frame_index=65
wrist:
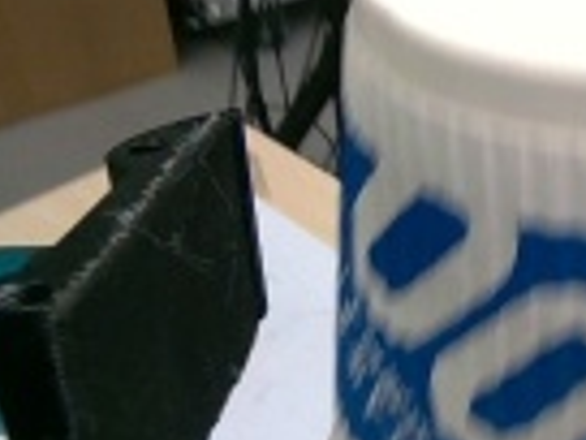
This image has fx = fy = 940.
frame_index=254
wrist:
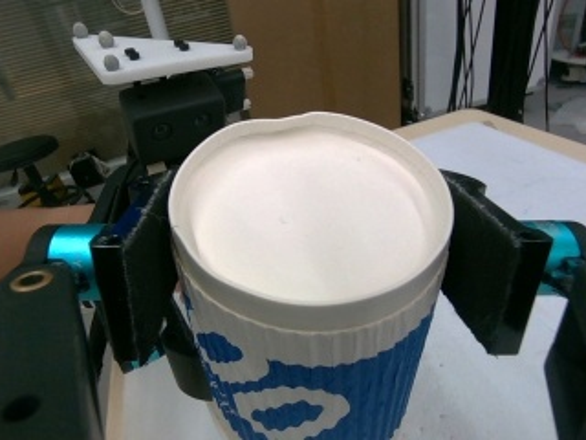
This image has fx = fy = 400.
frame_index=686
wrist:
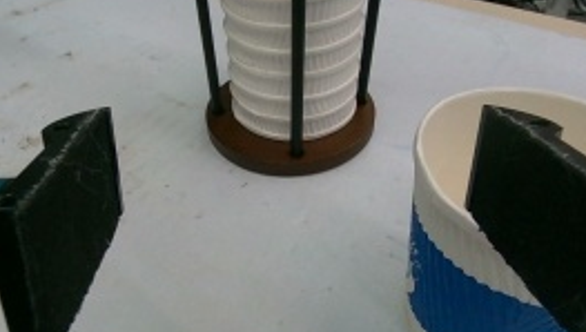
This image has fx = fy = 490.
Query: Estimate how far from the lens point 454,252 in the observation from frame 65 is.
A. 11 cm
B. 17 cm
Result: A
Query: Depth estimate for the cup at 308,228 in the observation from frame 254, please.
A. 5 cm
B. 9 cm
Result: B
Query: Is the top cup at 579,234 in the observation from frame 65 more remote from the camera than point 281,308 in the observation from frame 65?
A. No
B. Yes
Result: A
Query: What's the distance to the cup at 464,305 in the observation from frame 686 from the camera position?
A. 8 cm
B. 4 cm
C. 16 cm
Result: C
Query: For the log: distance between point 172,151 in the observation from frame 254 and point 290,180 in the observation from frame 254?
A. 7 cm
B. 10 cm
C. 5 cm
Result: B
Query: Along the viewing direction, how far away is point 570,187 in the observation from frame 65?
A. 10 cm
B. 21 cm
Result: A
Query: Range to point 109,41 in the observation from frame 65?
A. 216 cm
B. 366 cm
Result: A
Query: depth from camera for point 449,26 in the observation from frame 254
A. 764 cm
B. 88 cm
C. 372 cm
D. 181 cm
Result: D
